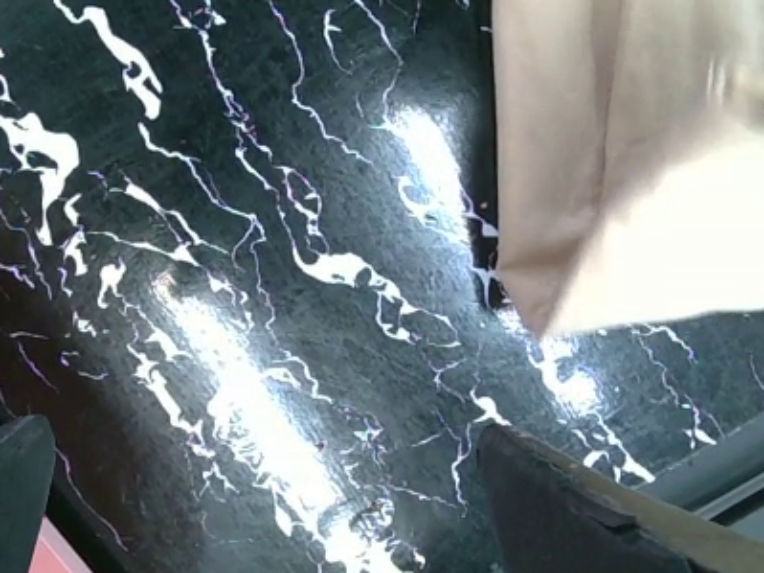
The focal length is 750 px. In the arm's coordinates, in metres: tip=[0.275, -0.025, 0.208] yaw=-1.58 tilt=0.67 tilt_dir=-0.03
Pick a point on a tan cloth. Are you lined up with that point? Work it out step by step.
Tan cloth: at (690, 79)
Spot straight below the gripper: (261, 303)
Offset right in the image: about 0.180 m
Offset up in the image: about 0.100 m
Image right, in the arm's axes = (cos(yaw), sin(yaw)) = (cos(-1.58), sin(-1.58)) = (-0.009, -1.000)
Image up, in the arm's axes = (-sin(yaw), cos(yaw)) = (1.000, -0.009)
Move = offset right * image right + offset up * image up = 0.180 * (-0.009, -1.000) + 0.100 * (1.000, -0.009) = (0.098, -0.181) m
Goal = tip + move = (0.275, -0.025) + (0.098, -0.181) = (0.373, -0.206) m
Length of the move = sqrt(0.098^2 + (-0.181)^2) = 0.206 m
Lined up (within 0.02 m)? 0.206 >= 0.02, so no
